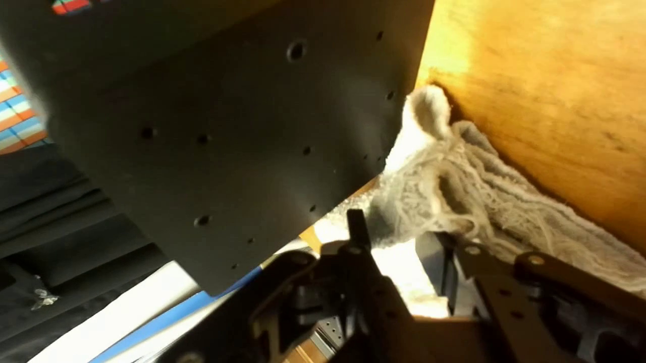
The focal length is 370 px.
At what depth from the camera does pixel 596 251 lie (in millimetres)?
147

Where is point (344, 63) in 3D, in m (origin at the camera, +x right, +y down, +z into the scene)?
(0.007, -0.044, 0.135)

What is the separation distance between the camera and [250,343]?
8.8 centimetres

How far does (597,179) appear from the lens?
136mm

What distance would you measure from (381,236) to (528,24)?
10.2cm

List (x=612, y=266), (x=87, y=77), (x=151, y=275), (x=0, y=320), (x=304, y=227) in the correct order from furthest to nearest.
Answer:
(x=151, y=275) → (x=0, y=320) → (x=304, y=227) → (x=612, y=266) → (x=87, y=77)

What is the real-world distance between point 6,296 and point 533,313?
2.711 ft

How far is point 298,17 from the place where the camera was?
0.11m

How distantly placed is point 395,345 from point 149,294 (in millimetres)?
1307

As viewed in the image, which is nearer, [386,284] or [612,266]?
[386,284]

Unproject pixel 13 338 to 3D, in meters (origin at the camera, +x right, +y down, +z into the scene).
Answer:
(-0.621, 0.311, 0.741)

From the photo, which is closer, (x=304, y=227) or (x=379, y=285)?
(x=379, y=285)

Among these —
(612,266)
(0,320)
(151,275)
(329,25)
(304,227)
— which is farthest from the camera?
(151,275)

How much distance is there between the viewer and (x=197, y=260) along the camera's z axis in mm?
158

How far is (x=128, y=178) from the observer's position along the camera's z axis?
0.346 ft

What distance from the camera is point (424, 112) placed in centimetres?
17.5

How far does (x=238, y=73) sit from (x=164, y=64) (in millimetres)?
22

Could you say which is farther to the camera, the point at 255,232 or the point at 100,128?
the point at 255,232

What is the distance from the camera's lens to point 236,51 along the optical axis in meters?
0.10

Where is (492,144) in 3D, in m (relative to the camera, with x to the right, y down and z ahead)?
(0.075, -0.017, 0.166)

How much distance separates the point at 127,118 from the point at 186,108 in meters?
0.02

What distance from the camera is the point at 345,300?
0.10m

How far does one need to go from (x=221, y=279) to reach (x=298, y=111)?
10.0 centimetres
